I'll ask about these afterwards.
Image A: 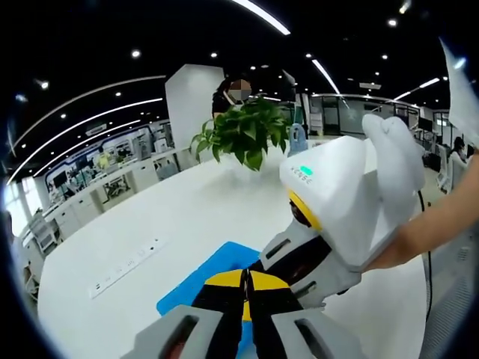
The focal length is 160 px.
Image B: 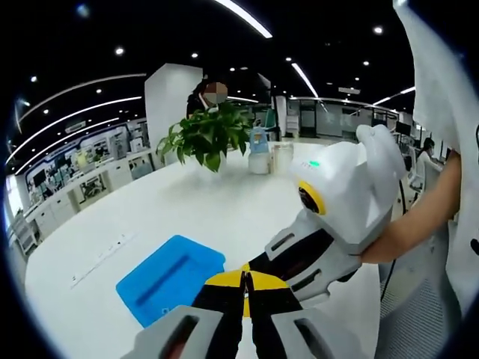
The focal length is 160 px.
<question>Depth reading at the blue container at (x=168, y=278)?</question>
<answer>roughly 239 millimetres</answer>
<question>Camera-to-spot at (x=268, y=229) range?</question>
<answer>roughly 362 millimetres</answer>
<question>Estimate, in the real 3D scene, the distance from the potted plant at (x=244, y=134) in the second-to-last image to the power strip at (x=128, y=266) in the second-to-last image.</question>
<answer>roughly 525 millimetres</answer>
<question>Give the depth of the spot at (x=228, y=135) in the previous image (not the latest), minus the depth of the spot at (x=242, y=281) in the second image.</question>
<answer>427 millimetres</answer>
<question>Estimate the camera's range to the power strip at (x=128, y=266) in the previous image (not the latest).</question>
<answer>roughly 273 millimetres</answer>
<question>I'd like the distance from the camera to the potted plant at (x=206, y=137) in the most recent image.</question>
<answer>roughly 484 millimetres</answer>
